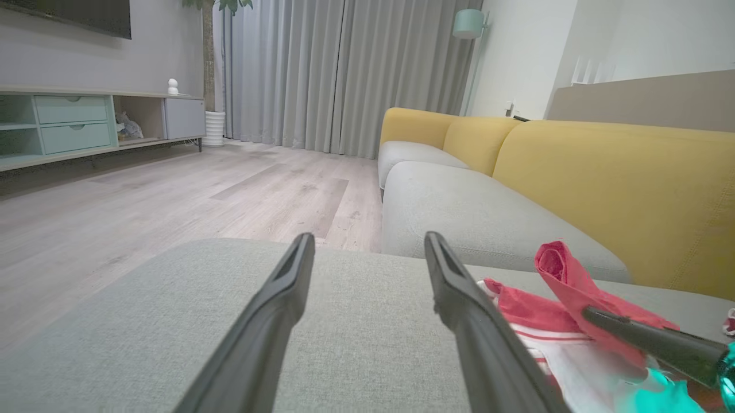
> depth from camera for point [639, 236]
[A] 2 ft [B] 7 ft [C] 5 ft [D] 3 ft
A
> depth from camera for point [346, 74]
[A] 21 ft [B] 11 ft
B
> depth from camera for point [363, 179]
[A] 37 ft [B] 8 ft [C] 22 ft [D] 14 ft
B
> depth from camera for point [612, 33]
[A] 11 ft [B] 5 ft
B
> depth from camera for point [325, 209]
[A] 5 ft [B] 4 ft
A
